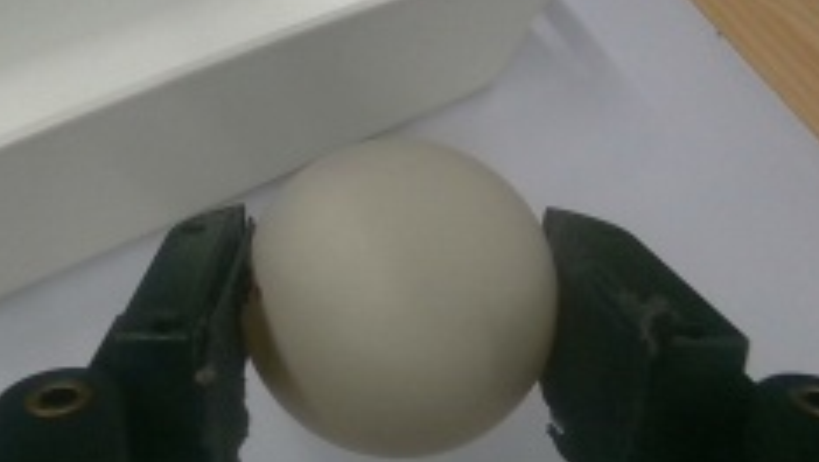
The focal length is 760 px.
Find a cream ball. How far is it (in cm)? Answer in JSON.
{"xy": [397, 323], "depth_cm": 8.5}
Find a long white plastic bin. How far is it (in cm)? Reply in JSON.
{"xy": [54, 36], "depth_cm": 29.1}
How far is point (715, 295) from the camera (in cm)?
29.2
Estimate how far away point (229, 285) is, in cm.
8.9
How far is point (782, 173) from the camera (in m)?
0.320
